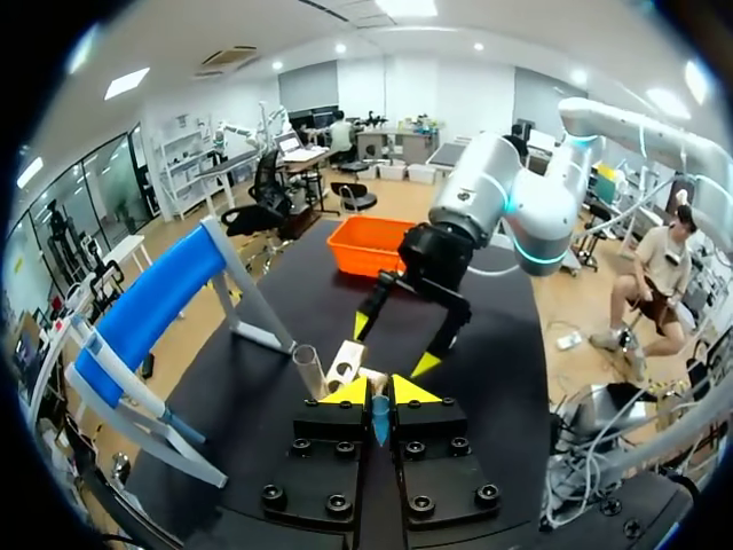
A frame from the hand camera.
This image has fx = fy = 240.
Is the spot at pixel (280, 201) more than 2 m from where the picture was taken? Return JSON.
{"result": false}
camera to the spot at pixel (560, 319) distance pls
Measure in m. Return JSON.
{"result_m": 1.42}
I want to know how far the spot at pixel (386, 103) is from the camera. Measure in m. Return JSON.
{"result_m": 3.96}
Is the spot at pixel (537, 108) nearer to the camera than the spot at pixel (504, 295), or the other way round? Return JSON.
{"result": "spot at pixel (504, 295)"}
